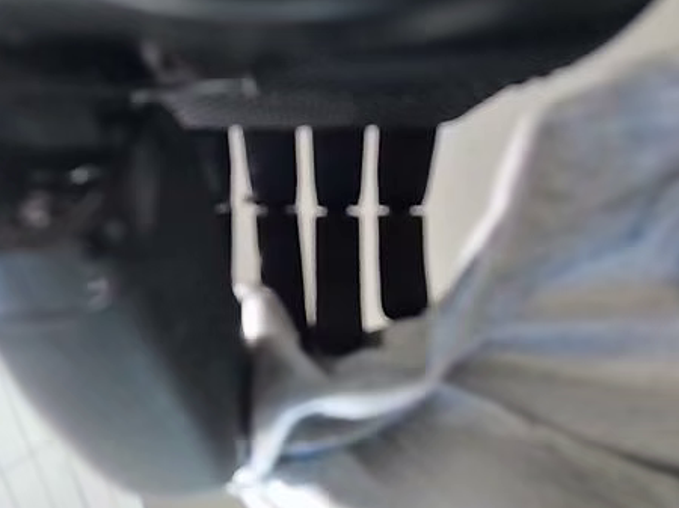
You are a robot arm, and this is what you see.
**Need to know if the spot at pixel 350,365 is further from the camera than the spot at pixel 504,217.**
No.

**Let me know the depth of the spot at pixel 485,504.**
9.0 centimetres.

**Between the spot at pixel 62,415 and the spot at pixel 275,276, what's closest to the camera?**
The spot at pixel 62,415.

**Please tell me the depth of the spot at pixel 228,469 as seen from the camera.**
8.5 centimetres.

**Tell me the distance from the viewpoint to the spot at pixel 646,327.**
11.0 centimetres.

